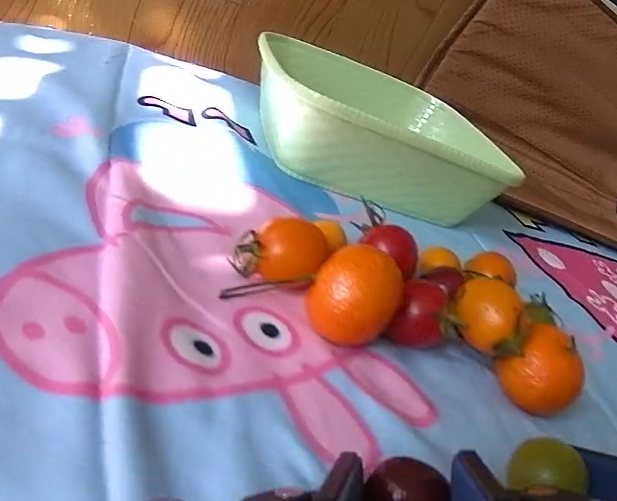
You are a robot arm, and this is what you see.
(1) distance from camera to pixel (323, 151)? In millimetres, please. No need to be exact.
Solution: Approximately 314mm.
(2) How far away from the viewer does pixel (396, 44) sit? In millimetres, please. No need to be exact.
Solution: Approximately 535mm.
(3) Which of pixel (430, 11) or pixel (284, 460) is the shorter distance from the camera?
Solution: Pixel (284, 460).
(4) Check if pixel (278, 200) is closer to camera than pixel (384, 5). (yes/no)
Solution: Yes.
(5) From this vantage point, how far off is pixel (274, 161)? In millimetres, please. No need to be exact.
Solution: Approximately 336mm.
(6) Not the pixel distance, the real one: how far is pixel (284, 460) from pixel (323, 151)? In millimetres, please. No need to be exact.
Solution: Approximately 193mm.
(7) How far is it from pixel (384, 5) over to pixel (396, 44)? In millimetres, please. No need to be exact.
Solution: Approximately 44mm.
